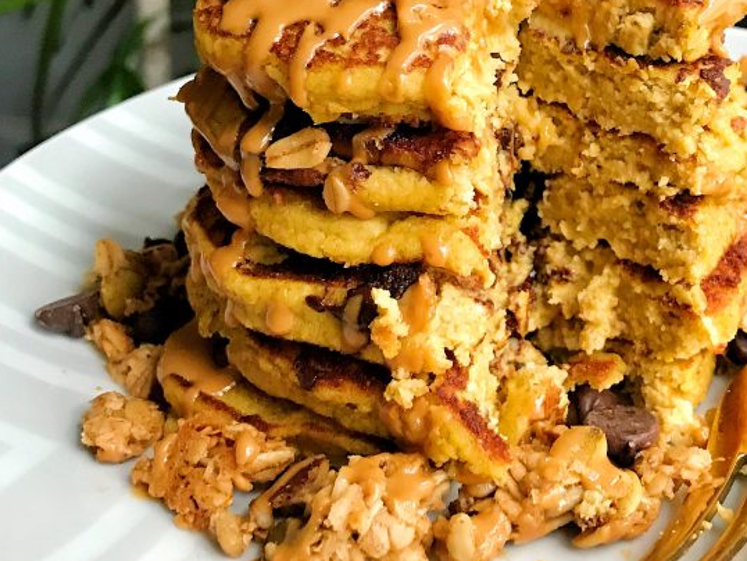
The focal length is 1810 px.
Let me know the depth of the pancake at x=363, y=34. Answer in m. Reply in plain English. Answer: Around 0.354 metres.
